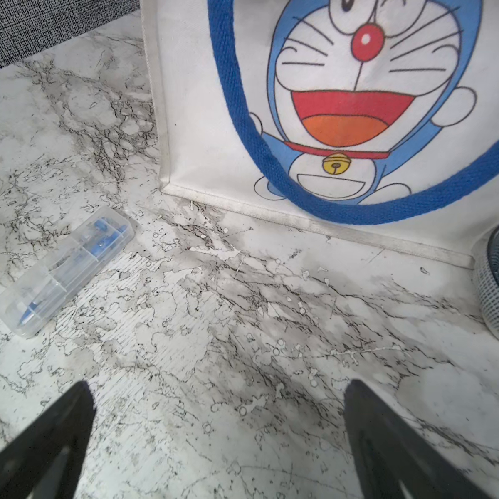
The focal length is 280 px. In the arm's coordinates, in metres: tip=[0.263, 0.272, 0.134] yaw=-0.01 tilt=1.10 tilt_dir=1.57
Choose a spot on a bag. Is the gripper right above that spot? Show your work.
Bag: at (389, 123)
Where the gripper would land: (222, 433)
Error right in the image ≈ 0.112 m
Error up in the image ≈ 0.153 m
Image right, in the arm's axes = (cos(yaw), sin(yaw)) = (cos(-0.01), sin(-0.01)) = (1.000, -0.010)
Image up, in the arm's axes = (-sin(yaw), cos(yaw)) = (0.010, 1.000)
Move = error right × image right + error up × image up = 0.112 × (1.000, -0.010) + 0.153 × (0.010, 1.000) = (0.114, 0.152) m
Target = tip + move = (0.263, 0.272) + (0.114, 0.152) = (0.377, 0.424) m
Distance to move = √(0.114² + 0.152²) = 0.190 m
Lined up (within 0.02 m)? 0.190 ≥ 0.02, so no
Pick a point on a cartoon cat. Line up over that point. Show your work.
Cartoon cat: at (369, 61)
Where the gripper would land: (222, 433)
Error right in the image ≈ 0.088 m
Error up in the image ≈ 0.161 m
Image right, in the arm's axes = (cos(yaw), sin(yaw)) = (cos(-0.01), sin(-0.01)) = (1.000, -0.010)
Image up, in the arm's axes = (-sin(yaw), cos(yaw)) = (0.010, 1.000)
Move = error right × image right + error up × image up = 0.088 × (1.000, -0.010) + 0.161 × (0.010, 1.000) = (0.090, 0.160) m
Target = tip + move = (0.263, 0.272) + (0.090, 0.160) = (0.353, 0.432) m
Distance to move = √(0.090² + 0.160²) = 0.184 m
Lined up to begin with (within 0.02 m)? 0.184 ≥ 0.02, so no
